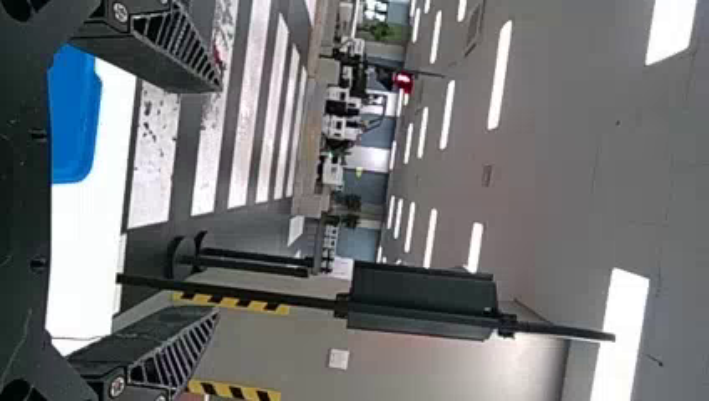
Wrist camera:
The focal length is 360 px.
**Question:** Please report the distance between the lens and pixel (616, 94). A rough figure will do.
**Answer:** 2.2 meters

**Question:** Tell me if pixel (530, 361) is farther away than pixel (136, 161). Answer yes or no.
**Answer:** yes

**Question:** Could you check which is nearer to the camera, pixel (159, 223) or pixel (280, 296)?
**Answer:** pixel (280, 296)

**Question:** How much distance separates the camera from pixel (209, 209)? A rough figure will do.
**Answer:** 2.7 meters

